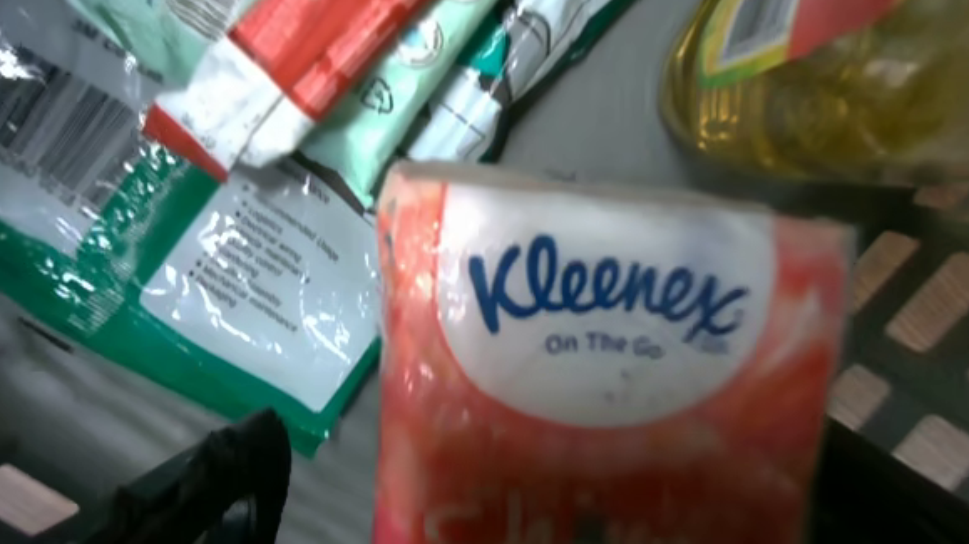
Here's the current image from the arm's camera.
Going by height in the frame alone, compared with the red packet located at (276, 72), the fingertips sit lower.
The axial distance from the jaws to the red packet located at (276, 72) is 2.3 in.
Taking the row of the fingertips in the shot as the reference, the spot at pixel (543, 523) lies below it.
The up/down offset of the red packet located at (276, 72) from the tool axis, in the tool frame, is 2.1 in up.
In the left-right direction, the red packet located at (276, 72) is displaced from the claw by 2.3 in to the left.
